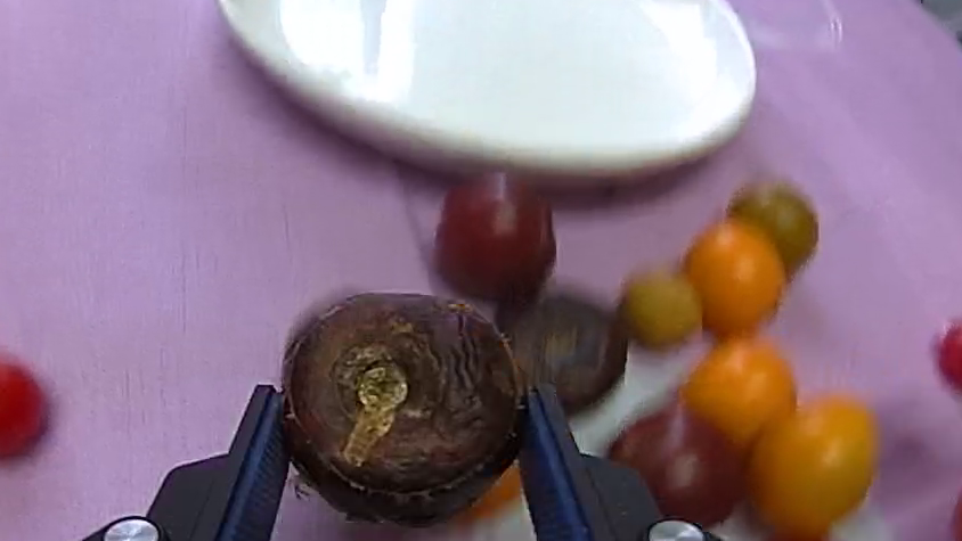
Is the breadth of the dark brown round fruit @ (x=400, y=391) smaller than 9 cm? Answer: yes
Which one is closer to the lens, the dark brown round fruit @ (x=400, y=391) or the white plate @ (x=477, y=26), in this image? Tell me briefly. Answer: Looks like the dark brown round fruit.
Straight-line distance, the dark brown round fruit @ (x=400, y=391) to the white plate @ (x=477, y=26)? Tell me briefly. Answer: About 25.3 cm, straight-line.
